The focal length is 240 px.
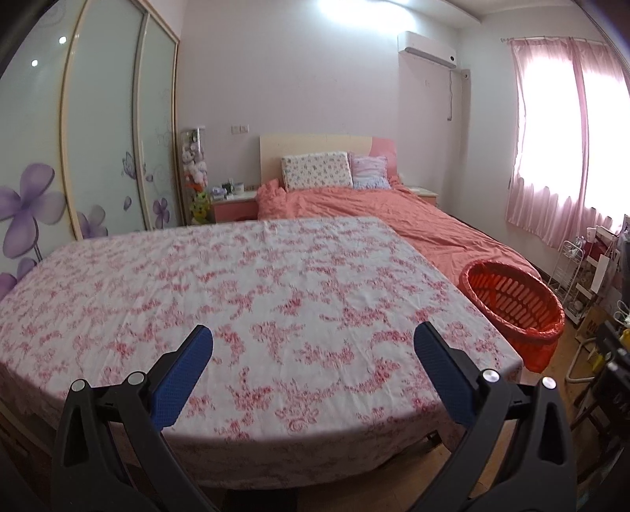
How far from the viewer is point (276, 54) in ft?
6.022

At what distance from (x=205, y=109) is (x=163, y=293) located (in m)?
2.385

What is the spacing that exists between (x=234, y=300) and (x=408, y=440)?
1.074 feet

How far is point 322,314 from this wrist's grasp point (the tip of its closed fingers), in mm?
207

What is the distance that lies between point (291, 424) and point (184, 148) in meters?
2.429

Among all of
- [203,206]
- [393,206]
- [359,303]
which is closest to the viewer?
[359,303]

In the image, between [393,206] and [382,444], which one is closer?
[382,444]

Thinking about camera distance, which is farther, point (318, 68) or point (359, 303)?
point (318, 68)

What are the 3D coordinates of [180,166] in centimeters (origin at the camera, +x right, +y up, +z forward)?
(-137.1, 93.6, 208.7)

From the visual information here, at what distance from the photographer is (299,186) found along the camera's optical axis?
85.59 inches

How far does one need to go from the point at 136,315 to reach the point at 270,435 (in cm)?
27.5

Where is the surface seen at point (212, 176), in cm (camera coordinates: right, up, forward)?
(-106.5, 84.3, 227.7)

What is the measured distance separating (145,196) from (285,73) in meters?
1.799

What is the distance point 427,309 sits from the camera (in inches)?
13.31

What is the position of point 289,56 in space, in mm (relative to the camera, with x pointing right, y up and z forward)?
(-253, 2083, 1877)

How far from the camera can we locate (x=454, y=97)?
235.1cm

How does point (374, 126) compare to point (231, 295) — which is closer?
point (231, 295)

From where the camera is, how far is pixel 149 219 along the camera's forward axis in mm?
1516

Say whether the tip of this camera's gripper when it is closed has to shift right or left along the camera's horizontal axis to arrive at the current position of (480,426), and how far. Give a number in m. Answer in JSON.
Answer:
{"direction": "right", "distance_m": 0.046}

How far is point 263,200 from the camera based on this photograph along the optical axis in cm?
190.6

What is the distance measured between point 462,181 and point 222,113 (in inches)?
121.14

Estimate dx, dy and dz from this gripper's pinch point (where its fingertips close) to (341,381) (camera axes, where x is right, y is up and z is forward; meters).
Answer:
(0.029, -0.096, 0.103)

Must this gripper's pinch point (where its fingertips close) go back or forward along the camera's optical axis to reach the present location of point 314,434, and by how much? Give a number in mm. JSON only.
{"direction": "forward", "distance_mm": 49}

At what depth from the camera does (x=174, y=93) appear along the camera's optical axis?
1.738 meters

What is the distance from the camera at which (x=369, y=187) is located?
2309 millimetres

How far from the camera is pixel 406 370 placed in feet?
0.793

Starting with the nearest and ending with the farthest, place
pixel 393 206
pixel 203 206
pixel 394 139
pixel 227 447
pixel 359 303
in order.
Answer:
pixel 227 447 < pixel 359 303 < pixel 393 206 < pixel 203 206 < pixel 394 139
